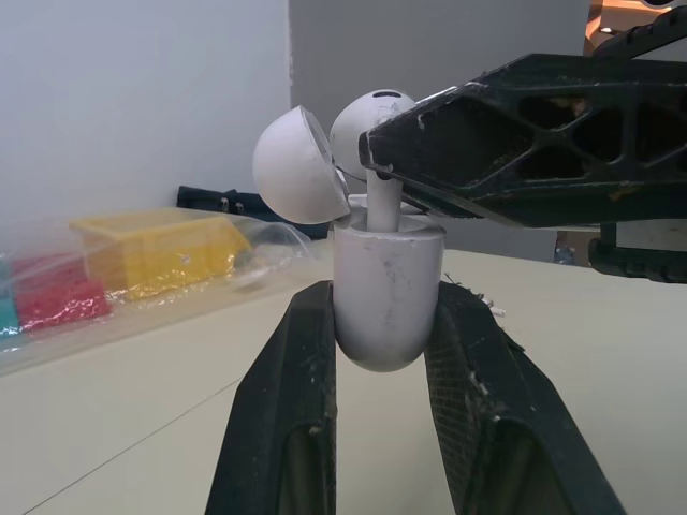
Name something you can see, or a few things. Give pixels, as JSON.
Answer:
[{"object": "white earbud", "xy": [369, 123]}]

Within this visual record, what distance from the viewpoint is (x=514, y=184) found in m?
0.06

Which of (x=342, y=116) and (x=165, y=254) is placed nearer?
(x=342, y=116)

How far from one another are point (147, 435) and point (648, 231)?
0.25 meters

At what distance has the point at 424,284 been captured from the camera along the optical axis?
2.99 inches

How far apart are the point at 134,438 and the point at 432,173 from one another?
0.23 meters

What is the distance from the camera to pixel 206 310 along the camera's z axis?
403mm

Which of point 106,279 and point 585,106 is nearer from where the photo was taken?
point 585,106

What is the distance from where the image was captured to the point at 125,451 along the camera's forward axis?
0.717 feet

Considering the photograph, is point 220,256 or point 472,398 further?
point 220,256

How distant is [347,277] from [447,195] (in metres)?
0.02

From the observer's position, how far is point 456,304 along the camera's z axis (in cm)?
7.8

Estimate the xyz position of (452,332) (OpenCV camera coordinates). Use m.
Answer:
(0.018, 0.013, 0.071)

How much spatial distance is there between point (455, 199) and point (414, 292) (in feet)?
0.06

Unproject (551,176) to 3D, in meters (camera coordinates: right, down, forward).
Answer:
(0.032, -0.013, 0.065)

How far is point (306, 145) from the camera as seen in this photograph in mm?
75

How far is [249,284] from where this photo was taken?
0.47 m

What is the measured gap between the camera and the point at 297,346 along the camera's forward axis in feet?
0.23
